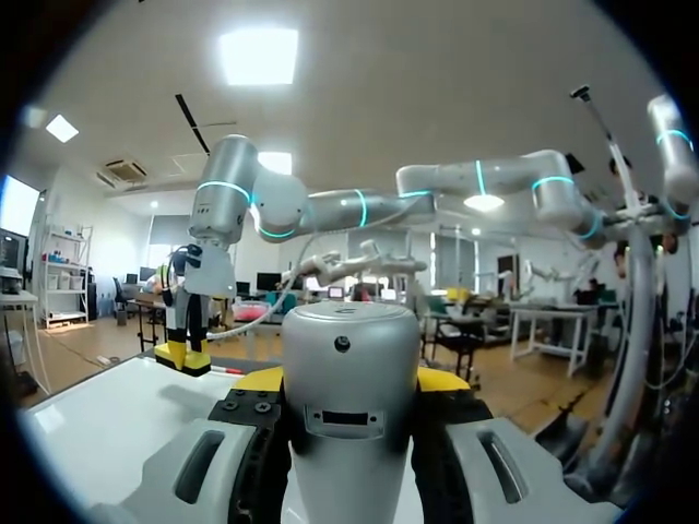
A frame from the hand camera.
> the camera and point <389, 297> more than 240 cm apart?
Yes.
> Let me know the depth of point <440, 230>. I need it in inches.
Around 191.8 in.
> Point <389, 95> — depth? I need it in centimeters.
Depth: 163.7 cm.
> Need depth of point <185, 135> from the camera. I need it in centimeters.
185.1 cm from the camera.
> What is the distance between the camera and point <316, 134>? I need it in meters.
It's about 2.292 m away.
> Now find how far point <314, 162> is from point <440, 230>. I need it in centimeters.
roughly 321.6 cm
